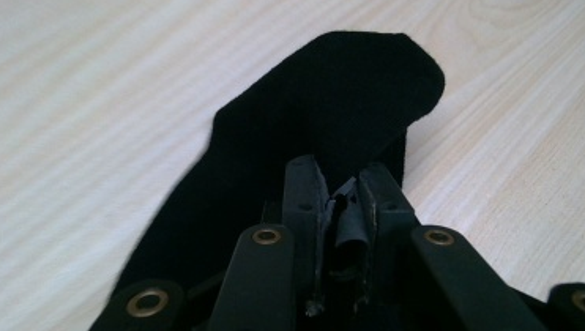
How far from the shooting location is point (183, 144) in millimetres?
143

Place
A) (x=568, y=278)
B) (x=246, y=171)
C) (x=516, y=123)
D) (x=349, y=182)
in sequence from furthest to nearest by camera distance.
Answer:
1. (x=516, y=123)
2. (x=568, y=278)
3. (x=246, y=171)
4. (x=349, y=182)

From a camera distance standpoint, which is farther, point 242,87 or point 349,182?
point 242,87

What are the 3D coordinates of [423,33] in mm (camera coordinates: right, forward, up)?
(69, 177, 69)

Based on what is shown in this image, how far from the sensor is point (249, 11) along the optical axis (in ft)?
0.556

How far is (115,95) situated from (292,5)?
95 mm

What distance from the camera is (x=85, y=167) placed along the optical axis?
0.136 m

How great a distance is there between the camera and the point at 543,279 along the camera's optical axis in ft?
0.459

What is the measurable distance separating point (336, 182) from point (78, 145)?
0.108 metres

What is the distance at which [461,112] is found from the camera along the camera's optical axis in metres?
0.163

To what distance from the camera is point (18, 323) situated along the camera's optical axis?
116 millimetres

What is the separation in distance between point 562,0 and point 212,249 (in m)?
0.241

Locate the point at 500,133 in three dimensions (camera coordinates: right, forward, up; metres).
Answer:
(0.101, 0.162, 0.016)

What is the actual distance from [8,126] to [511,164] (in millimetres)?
217

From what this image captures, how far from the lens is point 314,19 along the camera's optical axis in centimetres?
17.2

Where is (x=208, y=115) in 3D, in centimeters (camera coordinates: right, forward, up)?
(-3.6, 14.9, 2.1)

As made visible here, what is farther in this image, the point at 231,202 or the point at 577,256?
the point at 577,256

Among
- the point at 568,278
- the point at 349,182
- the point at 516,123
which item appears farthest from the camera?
the point at 516,123

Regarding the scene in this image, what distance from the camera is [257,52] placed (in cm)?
16.2

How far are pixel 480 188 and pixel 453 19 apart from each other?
3.75 inches

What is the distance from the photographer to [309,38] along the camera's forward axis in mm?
168

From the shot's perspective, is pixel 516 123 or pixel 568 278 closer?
pixel 568 278
